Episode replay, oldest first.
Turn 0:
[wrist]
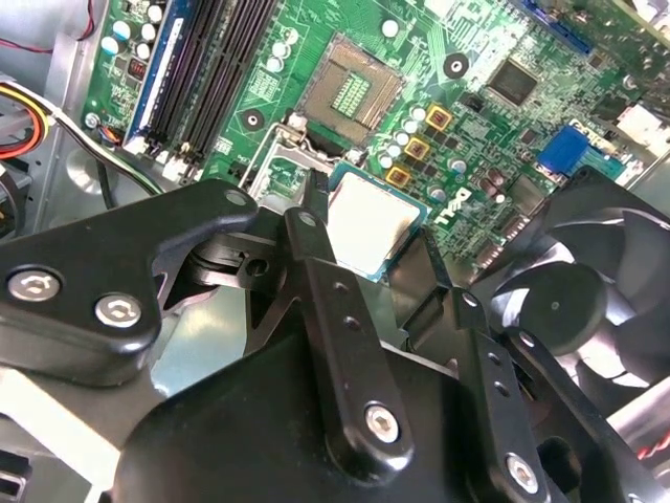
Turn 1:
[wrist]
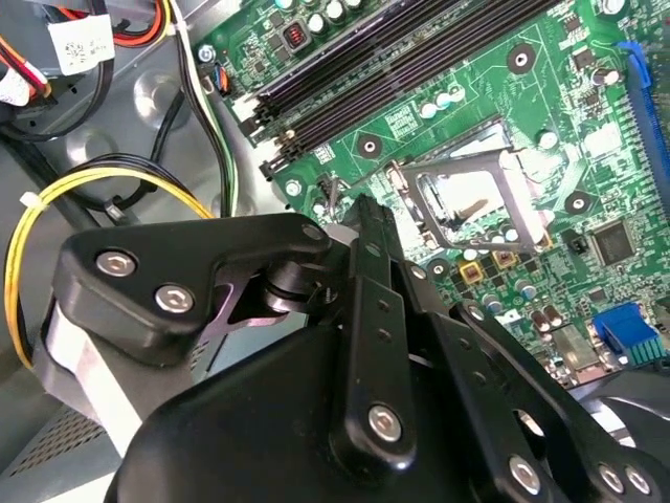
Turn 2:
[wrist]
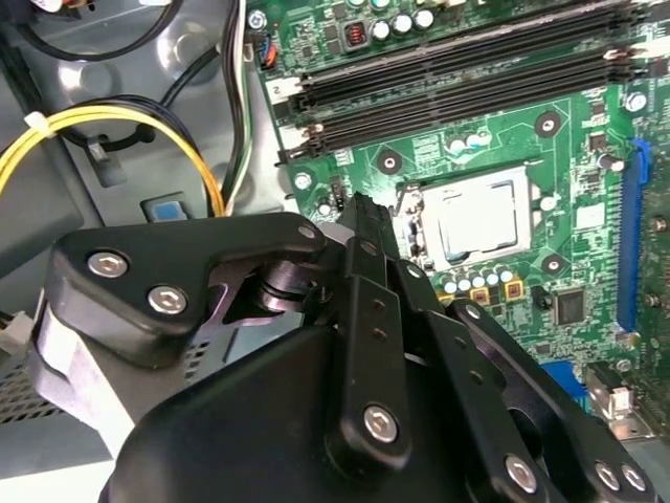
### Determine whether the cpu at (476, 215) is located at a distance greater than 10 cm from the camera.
yes

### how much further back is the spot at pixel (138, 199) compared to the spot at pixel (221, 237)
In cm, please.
12.7 cm

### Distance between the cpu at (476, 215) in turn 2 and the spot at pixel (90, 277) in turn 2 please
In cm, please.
17.8 cm

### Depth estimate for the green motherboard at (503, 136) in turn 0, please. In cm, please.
22.0 cm

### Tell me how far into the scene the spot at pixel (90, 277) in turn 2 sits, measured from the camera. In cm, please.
6.8 cm

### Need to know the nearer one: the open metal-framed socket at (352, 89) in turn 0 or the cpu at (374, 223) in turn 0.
the cpu

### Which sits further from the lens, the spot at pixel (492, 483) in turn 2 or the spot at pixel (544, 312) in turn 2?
the spot at pixel (544, 312) in turn 2

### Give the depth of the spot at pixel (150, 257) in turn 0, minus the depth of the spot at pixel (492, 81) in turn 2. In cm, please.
-10.6 cm

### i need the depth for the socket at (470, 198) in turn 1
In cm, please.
20.0 cm

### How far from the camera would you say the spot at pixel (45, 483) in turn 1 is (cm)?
12.1 cm

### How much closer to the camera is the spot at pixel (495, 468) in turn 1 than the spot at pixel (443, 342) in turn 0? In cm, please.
4.5 cm

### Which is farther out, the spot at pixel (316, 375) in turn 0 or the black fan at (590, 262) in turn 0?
the black fan at (590, 262) in turn 0

